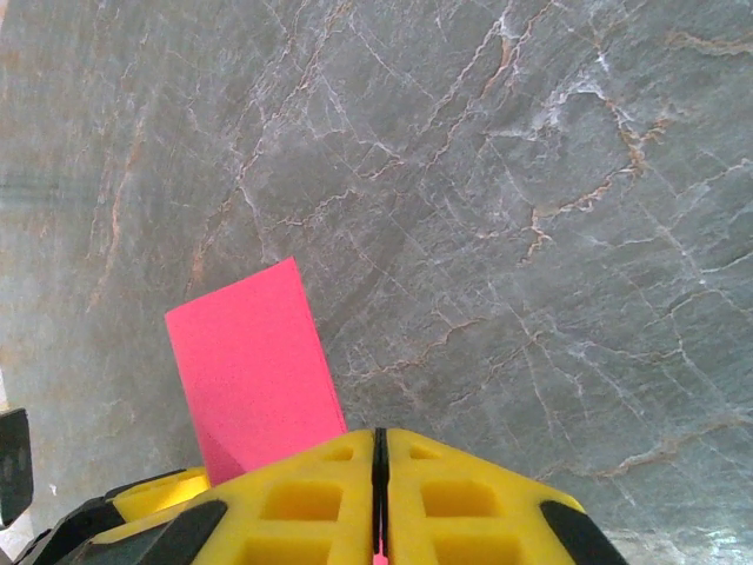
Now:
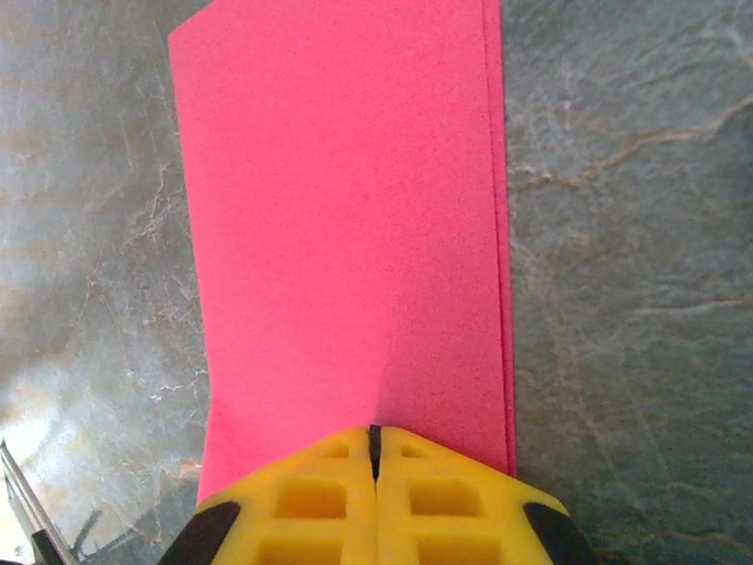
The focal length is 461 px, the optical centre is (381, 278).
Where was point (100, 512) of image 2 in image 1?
out of view
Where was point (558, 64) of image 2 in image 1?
[398, 324]
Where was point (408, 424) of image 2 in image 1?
moved
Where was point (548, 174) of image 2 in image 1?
[408, 362]
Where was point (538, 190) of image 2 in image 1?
[406, 368]
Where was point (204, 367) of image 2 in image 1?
hidden
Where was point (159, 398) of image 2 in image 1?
hidden
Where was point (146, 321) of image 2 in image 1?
hidden
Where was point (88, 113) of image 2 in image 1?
[170, 367]
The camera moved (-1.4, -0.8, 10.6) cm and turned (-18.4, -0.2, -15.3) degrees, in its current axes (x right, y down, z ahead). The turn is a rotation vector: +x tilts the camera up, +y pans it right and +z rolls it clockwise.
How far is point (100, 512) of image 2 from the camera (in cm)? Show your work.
Match in image 1: out of view, so can't triangulate
Depth: about 27.8 cm
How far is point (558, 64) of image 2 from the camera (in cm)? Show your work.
Match in image 1: (398, 324)
Lens distortion: small
Without the rotation = (398, 324) rotated by (18.4, 0.2, 15.3) degrees = (407, 179)
Parallax in x = 407 - 558 = -151 px
Pixels from centre = 407 - 381 = 26 px
Depth = (focal length * move right - pixels from centre * move ahead) / parallax = (461 * (-1.4) - 26 * 10.6) / (-151) = (-645.4 - 275.6) / (-151) = -921 / (-151) = 6.1 cm
